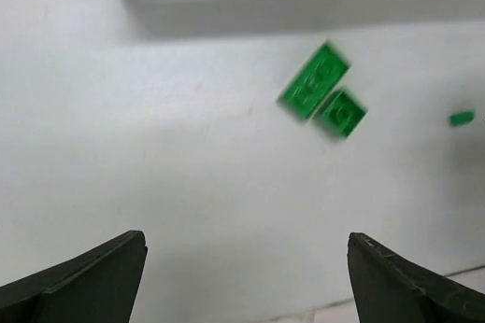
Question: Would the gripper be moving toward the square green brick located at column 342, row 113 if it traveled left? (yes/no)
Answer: no

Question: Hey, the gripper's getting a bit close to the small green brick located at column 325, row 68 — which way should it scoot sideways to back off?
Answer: left

